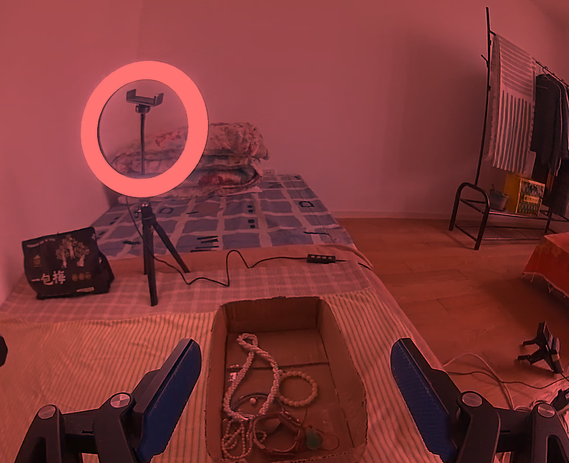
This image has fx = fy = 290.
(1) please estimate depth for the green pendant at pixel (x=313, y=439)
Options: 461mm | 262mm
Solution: 262mm
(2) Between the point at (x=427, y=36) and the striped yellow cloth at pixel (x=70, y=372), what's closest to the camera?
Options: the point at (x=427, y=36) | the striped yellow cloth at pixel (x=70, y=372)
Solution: the striped yellow cloth at pixel (x=70, y=372)
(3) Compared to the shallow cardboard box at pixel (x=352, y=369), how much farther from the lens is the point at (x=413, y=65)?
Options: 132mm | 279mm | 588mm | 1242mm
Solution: 1242mm
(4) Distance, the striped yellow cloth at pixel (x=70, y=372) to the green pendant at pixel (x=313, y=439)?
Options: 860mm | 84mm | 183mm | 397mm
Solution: 397mm
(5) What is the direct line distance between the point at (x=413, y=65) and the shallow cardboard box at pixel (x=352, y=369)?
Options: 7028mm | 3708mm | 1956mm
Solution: 1956mm
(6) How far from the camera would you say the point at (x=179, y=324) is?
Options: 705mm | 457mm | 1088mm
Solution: 457mm
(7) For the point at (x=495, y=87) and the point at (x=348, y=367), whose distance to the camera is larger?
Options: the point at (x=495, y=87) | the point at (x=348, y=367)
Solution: the point at (x=495, y=87)
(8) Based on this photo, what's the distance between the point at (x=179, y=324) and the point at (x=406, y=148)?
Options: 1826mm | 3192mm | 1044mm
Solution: 1826mm
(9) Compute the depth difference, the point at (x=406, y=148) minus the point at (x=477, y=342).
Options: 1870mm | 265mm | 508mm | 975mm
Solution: 975mm
